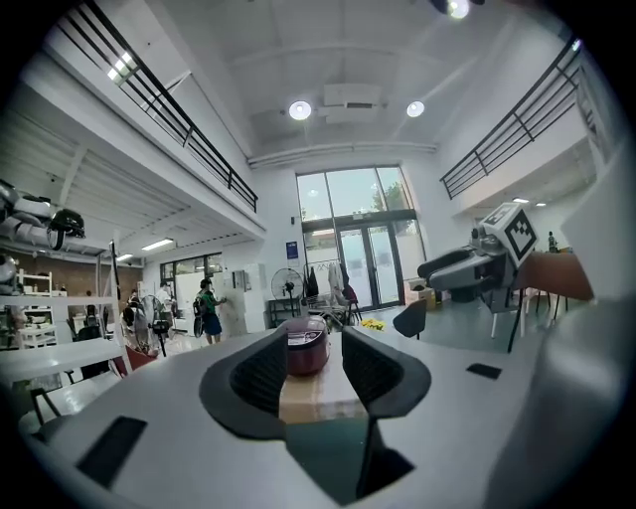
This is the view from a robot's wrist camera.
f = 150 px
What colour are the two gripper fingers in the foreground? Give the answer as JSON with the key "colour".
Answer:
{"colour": "black"}
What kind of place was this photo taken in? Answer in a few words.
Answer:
A large indoor workspace with a high ceiling
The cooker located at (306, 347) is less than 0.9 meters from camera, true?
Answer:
yes
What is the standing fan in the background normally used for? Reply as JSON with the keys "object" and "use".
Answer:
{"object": "standing fan", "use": "moving air to cool people or a room"}
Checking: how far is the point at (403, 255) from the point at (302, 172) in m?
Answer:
4.08
